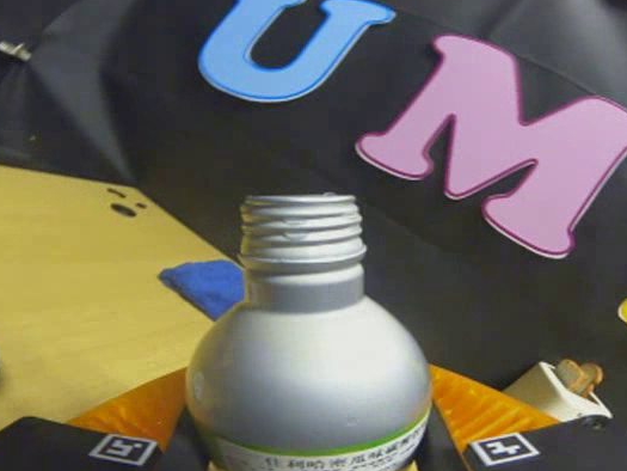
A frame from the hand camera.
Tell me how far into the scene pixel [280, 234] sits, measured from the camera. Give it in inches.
~3.6 in

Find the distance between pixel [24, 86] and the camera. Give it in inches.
~29.0 in

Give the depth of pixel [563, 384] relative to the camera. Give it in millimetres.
~458 mm

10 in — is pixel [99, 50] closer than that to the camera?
no

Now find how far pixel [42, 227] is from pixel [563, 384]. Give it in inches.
~29.8 in

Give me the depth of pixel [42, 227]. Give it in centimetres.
~39.9 cm

